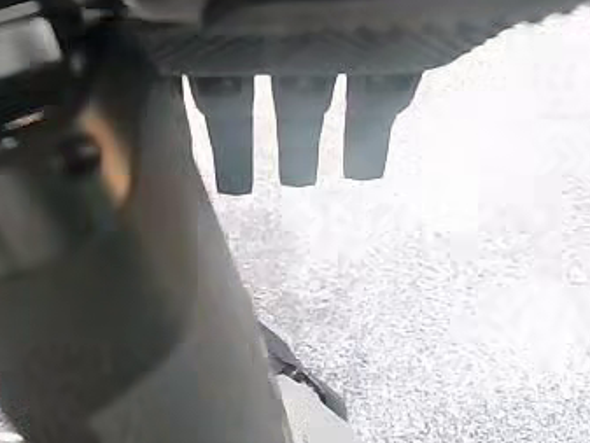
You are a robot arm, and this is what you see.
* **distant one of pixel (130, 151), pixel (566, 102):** pixel (566, 102)
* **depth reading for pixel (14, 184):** 4.6 cm
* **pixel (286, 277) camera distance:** 64.2 cm
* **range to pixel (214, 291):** 6.4 cm
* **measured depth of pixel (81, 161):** 4.9 cm
